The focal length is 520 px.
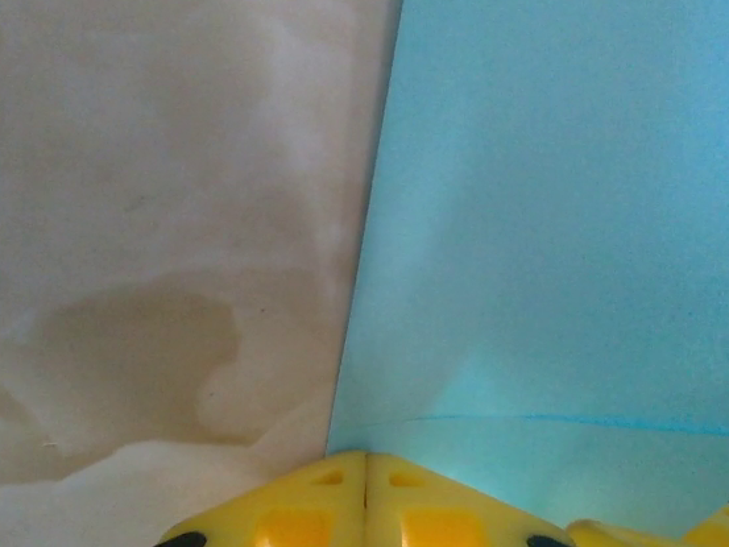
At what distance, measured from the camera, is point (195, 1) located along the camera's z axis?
6.0 centimetres

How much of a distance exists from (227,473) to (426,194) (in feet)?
0.176

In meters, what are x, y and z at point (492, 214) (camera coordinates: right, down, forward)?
(0.021, -0.010, 0.087)

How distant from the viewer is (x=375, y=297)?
0.082m

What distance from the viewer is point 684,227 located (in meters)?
0.104

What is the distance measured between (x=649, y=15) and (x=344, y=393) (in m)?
0.080

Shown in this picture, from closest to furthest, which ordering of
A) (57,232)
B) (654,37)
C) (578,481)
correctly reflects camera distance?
1. (57,232)
2. (654,37)
3. (578,481)

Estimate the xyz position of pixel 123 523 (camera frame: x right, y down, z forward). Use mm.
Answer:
(-36, 37, 75)

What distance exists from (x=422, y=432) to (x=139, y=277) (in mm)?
58

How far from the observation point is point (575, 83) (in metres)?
0.085

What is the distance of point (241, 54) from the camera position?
6.4cm

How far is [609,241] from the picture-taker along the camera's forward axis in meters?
0.099

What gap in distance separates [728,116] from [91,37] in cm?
10.7

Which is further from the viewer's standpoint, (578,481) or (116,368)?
(578,481)

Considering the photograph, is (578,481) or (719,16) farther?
(578,481)

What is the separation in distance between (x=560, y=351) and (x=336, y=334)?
50 millimetres

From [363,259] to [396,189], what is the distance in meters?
0.012

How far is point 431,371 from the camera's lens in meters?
0.092

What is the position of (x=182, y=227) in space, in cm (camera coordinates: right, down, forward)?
(-2.3, -0.6, 6.7)

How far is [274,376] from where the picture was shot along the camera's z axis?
7.9 cm

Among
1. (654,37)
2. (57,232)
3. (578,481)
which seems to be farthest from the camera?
(578,481)

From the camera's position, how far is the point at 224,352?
7.4 cm

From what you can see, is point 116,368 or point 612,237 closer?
point 116,368
